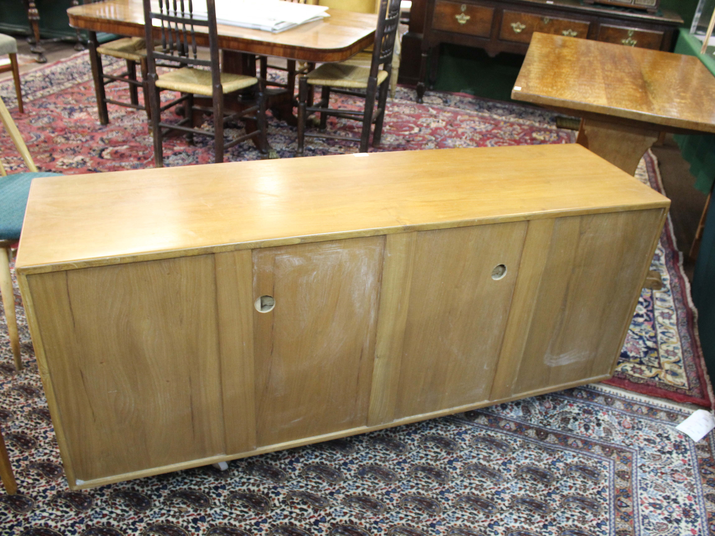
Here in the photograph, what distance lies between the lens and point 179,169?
1618 mm

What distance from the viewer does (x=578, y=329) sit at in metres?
1.79

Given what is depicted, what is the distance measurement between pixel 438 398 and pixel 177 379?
0.73m

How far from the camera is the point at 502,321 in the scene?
166cm

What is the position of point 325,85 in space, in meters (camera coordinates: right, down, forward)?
(-0.18, -1.04, 3.46)

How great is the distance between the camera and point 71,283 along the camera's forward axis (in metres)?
1.19

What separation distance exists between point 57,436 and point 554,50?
8.86ft

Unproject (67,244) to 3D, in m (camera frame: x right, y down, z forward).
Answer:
(-0.58, -0.05, 1.22)

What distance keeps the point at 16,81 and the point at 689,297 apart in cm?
383

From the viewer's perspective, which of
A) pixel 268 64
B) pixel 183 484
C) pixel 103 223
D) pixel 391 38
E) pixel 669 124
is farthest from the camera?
pixel 268 64

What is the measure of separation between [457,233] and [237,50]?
1.97m

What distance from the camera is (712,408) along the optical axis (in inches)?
75.6

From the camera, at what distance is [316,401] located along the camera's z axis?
1.56m

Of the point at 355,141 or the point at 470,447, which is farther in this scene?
the point at 355,141

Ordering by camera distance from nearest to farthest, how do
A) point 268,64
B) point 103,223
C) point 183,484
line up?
1. point 103,223
2. point 183,484
3. point 268,64

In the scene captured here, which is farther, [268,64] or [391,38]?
[268,64]

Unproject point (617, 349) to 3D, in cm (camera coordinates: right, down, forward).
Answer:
(82, 26, 189)

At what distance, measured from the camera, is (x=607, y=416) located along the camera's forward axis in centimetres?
189

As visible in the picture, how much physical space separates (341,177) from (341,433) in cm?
69

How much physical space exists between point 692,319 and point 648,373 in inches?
17.8

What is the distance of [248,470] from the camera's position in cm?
163

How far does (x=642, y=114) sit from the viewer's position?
209cm

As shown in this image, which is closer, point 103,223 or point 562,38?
point 103,223
